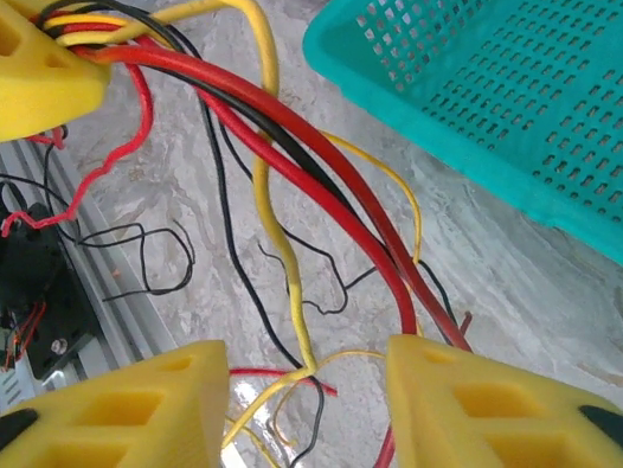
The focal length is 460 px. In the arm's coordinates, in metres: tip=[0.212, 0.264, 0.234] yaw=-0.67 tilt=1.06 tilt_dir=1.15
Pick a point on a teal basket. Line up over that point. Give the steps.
Teal basket: at (507, 34)
Going straight down, the gripper lands at: (459, 433)
Error right in the image ≈ 0.092 m
Error up in the image ≈ 0.277 m
Image right, in the arm's axes = (cos(yaw), sin(yaw)) = (cos(-0.67), sin(-0.67)) = (0.784, -0.621)
Image up, in the arm's axes = (-sin(yaw), cos(yaw)) = (0.621, 0.784)
Move = error right × image right + error up × image up = 0.092 × (0.784, -0.621) + 0.277 × (0.621, 0.784) = (0.244, 0.160) m
Goal = tip + move = (0.212, 0.264) + (0.244, 0.160) = (0.456, 0.424) m
Length of the move = √(0.244² + 0.160²) = 0.292 m
Lined up already (within 0.02 m)? 0.292 ≥ 0.02, so no
